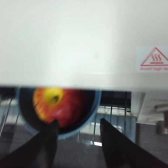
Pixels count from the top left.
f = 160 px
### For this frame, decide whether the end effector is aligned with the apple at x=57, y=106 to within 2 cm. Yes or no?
no

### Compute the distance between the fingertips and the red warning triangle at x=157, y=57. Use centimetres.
roughly 7.3 cm

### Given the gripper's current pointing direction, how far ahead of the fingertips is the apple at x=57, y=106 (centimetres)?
roughly 8.5 cm

